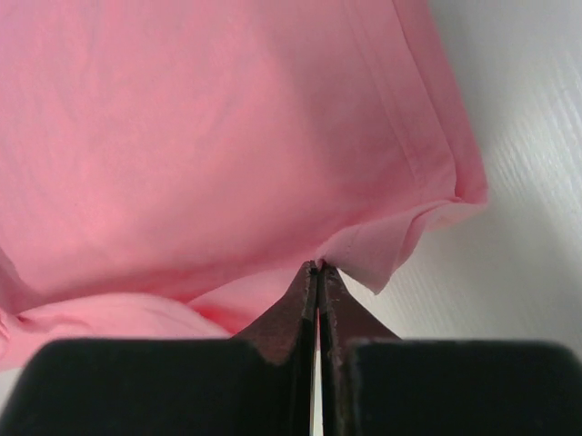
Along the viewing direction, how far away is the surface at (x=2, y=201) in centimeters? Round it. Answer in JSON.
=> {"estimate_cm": 35}
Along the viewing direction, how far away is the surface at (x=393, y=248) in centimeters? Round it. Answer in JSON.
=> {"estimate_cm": 15}
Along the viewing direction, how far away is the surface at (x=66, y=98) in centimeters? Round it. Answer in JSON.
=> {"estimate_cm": 29}
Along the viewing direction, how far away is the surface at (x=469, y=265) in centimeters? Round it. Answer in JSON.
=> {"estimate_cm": 21}
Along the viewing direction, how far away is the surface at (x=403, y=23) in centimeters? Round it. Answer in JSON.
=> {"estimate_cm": 19}
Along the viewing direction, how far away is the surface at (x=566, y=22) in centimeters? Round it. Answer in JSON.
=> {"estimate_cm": 16}
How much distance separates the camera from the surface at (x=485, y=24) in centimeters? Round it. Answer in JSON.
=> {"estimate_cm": 18}
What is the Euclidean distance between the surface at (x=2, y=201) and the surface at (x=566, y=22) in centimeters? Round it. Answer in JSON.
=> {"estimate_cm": 42}
